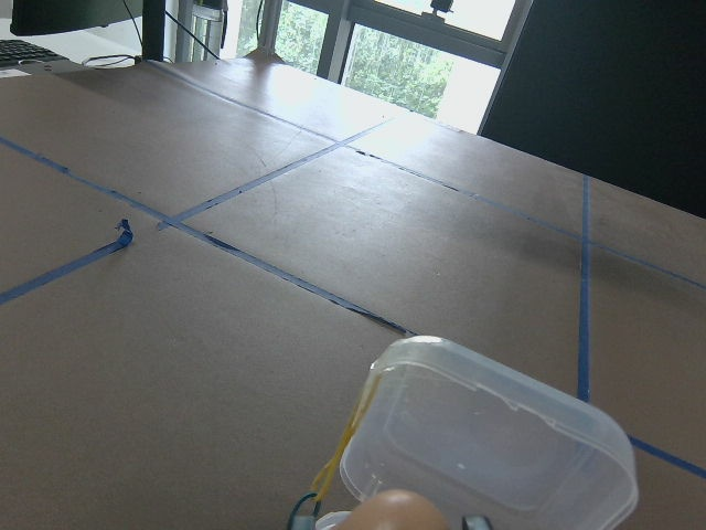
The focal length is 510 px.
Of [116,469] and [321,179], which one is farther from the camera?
[321,179]

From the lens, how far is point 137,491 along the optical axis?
0.26 metres

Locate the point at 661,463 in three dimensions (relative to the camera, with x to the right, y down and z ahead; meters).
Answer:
(0.233, 0.148, 0.387)

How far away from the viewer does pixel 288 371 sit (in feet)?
1.20

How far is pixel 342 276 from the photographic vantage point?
1.618ft

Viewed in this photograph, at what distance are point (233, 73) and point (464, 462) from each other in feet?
3.21

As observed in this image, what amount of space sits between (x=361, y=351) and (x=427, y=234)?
26.1cm

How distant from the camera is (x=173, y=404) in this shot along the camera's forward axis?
0.32m

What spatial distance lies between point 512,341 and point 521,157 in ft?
2.30

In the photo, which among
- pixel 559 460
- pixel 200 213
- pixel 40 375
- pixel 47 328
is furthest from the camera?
pixel 200 213

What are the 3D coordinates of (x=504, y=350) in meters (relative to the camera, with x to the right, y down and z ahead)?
(0.135, 0.074, 0.458)

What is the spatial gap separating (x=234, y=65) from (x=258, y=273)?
0.80 meters

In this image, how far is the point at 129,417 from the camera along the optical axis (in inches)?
11.79

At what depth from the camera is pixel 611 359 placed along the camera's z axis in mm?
493

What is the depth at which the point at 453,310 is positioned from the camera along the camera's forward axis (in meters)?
0.49

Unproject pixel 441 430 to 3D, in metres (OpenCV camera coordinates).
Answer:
(0.042, 0.077, 0.246)

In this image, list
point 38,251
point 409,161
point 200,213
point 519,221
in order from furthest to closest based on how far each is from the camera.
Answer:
point 409,161 → point 519,221 → point 200,213 → point 38,251

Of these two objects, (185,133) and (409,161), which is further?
(409,161)

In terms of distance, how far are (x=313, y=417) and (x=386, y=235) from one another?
299 mm

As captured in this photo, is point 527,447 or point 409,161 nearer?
point 527,447

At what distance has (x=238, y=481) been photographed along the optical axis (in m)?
0.28

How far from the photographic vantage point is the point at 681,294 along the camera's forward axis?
2.217 feet

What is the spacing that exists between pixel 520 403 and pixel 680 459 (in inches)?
11.39
